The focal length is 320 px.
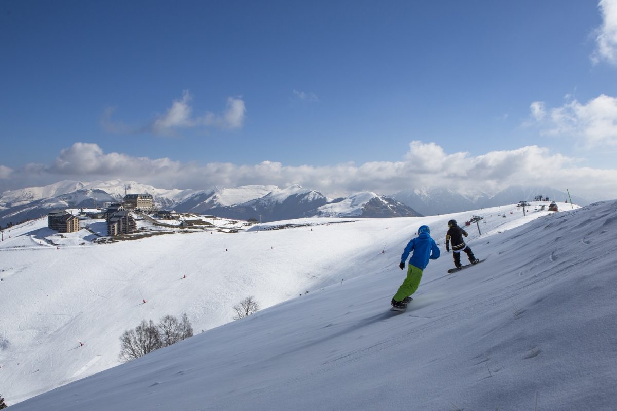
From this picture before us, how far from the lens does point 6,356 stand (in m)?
36.1

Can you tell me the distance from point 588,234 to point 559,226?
463 centimetres

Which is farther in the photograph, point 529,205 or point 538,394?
point 529,205

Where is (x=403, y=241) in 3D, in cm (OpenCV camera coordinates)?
(1654, 620, 5525)

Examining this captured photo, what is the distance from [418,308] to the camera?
6.85m

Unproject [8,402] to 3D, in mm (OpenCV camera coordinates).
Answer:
(-25686, 16911, 27328)

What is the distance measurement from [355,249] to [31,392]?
46924 mm

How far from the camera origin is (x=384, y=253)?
51062 millimetres

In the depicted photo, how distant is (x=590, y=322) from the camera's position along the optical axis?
2727mm

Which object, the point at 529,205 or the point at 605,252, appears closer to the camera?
the point at 605,252

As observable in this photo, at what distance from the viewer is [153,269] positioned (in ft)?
180

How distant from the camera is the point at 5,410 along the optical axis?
365 inches

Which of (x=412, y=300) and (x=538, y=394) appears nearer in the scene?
(x=538, y=394)

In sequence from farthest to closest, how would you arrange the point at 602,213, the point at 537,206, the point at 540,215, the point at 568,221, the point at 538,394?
the point at 537,206 > the point at 540,215 > the point at 568,221 > the point at 602,213 > the point at 538,394

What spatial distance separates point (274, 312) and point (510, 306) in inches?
510

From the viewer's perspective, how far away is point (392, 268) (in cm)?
2092

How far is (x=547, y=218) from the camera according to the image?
53.5 feet

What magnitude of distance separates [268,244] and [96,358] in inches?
1392

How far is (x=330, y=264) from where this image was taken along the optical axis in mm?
52906

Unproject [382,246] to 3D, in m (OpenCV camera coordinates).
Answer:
(13.09, 7.29, 56.12)

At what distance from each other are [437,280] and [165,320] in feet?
118

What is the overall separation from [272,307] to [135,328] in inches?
1077

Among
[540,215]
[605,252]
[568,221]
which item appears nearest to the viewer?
[605,252]
